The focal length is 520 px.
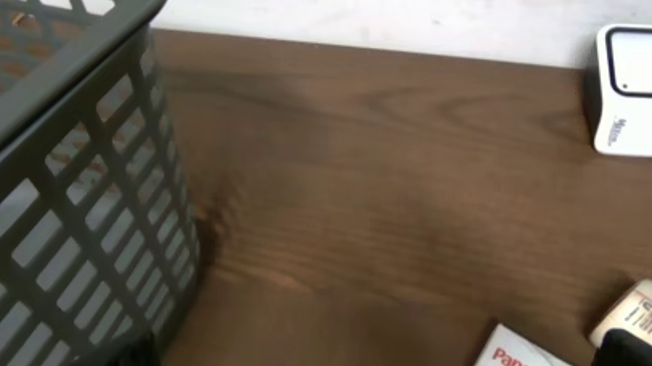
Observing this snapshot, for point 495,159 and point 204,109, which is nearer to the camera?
point 495,159

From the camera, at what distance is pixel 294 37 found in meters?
0.682

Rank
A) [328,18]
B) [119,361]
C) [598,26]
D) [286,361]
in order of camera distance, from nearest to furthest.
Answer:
[119,361] < [286,361] < [598,26] < [328,18]

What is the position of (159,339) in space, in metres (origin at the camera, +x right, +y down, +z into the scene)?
(-0.121, 0.115, 0.398)

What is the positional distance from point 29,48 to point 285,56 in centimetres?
33.1

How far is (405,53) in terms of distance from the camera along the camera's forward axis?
645 millimetres

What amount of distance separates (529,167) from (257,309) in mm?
298

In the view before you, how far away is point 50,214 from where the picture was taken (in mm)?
253

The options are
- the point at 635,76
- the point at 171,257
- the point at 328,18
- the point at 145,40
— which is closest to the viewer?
the point at 145,40

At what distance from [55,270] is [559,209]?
0.414m

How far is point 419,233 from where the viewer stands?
0.475 meters

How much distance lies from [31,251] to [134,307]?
11.3 centimetres

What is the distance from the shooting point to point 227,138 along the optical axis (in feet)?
1.872

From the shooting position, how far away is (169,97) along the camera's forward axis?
0.622 metres

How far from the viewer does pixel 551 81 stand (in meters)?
0.594

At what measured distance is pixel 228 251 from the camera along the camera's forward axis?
480 millimetres

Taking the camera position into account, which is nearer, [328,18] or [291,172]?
[291,172]

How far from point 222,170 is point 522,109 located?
0.334 m

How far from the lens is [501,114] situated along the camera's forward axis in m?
0.565

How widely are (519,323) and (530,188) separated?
0.474ft

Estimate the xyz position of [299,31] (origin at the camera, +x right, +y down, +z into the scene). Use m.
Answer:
(-0.033, -0.195, 0.671)

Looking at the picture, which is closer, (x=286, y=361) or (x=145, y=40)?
(x=145, y=40)

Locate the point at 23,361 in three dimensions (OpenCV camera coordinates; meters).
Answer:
(-0.142, 0.084, 0.259)
